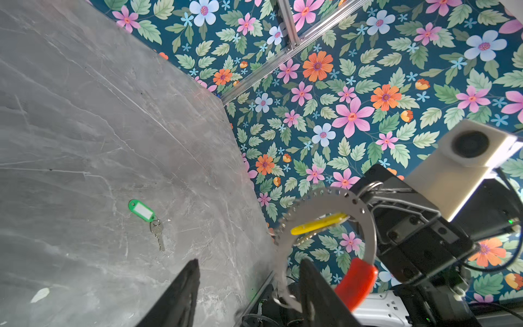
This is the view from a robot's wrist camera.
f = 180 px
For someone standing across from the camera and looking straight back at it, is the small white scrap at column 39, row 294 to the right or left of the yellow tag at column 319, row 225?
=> Right.
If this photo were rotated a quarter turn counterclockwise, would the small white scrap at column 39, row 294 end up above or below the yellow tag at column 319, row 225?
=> Below.
